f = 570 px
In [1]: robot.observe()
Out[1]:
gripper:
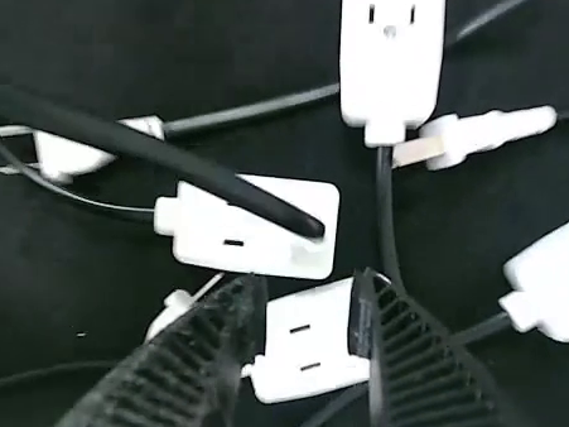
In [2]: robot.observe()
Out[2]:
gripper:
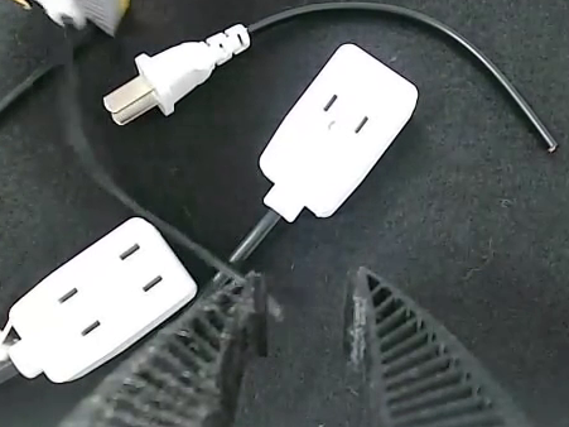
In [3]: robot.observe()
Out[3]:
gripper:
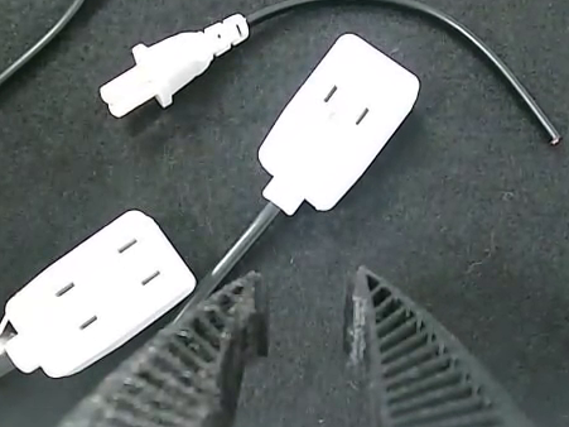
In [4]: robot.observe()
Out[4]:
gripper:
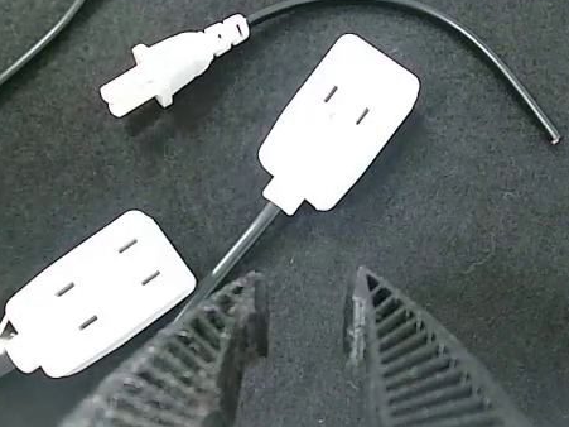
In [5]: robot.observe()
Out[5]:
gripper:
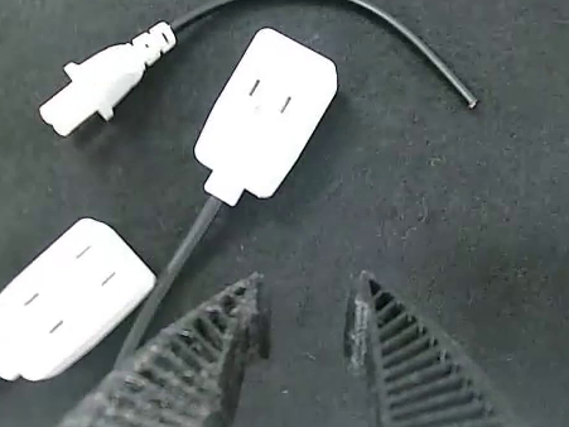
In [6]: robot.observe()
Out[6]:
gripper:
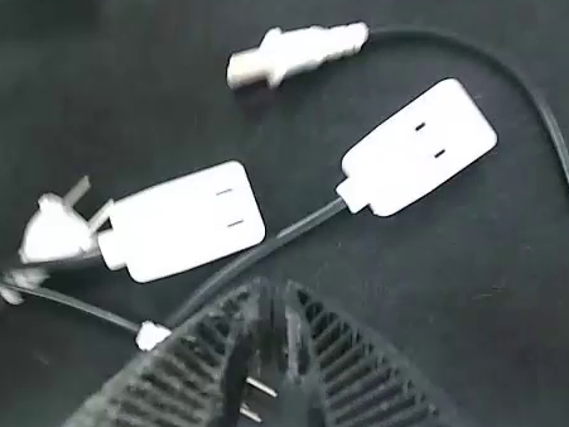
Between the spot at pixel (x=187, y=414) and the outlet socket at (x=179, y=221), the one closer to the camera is the spot at pixel (x=187, y=414).
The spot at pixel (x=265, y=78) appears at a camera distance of 22 centimetres.
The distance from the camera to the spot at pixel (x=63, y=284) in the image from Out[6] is 22 centimetres.
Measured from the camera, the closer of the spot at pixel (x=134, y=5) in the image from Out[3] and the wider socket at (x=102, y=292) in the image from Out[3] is the wider socket at (x=102, y=292) in the image from Out[3].
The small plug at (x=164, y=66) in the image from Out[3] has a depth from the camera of 18 centimetres.
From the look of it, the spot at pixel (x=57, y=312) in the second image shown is 17 centimetres from the camera.
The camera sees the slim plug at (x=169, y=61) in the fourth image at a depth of 18 centimetres.
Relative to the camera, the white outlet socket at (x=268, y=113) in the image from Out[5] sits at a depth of 18 centimetres.
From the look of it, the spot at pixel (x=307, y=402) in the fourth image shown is 18 centimetres from the camera.
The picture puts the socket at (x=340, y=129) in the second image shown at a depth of 17 centimetres.
